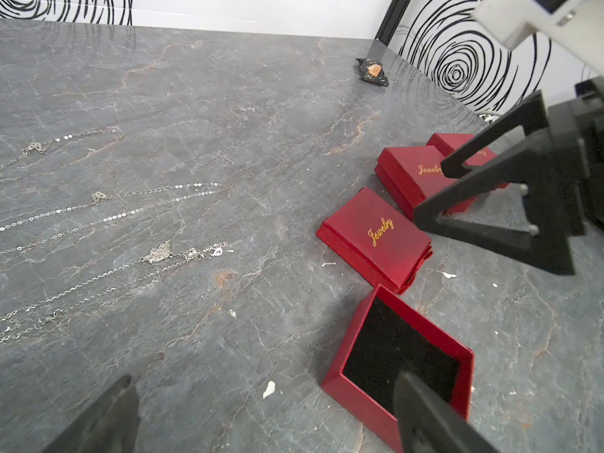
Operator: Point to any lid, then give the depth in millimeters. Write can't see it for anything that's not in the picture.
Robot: (x=374, y=237), 297 millimeters
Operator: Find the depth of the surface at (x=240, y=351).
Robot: 210 millimeters
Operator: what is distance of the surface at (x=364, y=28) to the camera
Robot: 757 millimeters
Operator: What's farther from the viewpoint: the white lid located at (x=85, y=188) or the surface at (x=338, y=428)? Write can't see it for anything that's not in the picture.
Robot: can't see it
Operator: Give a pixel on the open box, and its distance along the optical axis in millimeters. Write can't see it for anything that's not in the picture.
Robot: (x=396, y=358), 228 millimeters
